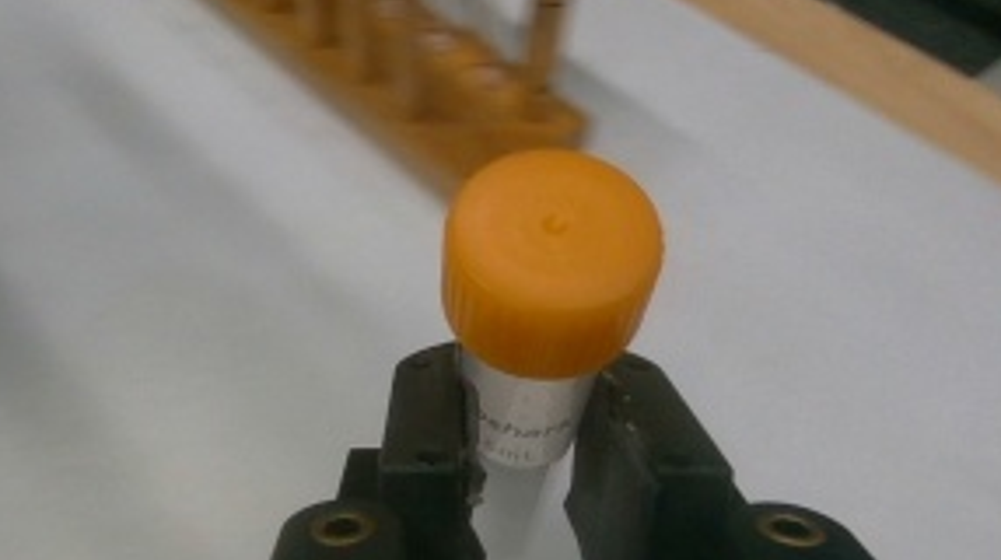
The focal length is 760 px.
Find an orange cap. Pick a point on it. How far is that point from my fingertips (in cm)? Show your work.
Where the fingertips would meet: at (506, 428), depth ≈ 11.2 cm
Orange cap: at (554, 239), depth ≈ 5.9 cm
Forward = object depth − fingertip depth = 5.9 − 11.2 = -5.3 cm
Right of the fingertips ≈ -0.1 cm
Down from the fingertips ≈ -1.9 cm
Straight-line distance = √(forward² + right² + down²) = √((-5.3)² + (-0.1)² + (-1.9)²) = 5.6 cm
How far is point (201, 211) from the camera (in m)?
0.28
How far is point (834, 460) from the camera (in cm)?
23.6
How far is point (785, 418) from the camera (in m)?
0.24
